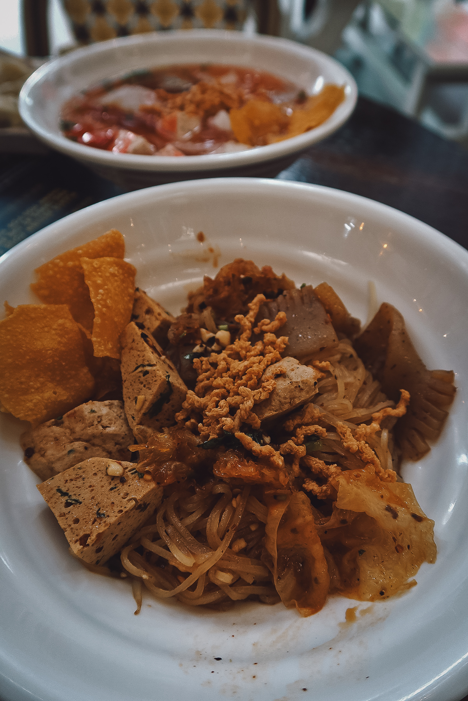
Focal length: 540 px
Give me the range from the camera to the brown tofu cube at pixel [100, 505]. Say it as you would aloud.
seventeen centimetres
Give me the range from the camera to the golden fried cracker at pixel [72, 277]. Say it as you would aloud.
twenty-one centimetres
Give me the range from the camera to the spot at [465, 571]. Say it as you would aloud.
sixteen centimetres
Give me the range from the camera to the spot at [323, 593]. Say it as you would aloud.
seventeen centimetres
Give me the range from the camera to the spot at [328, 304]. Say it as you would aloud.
twenty-two centimetres
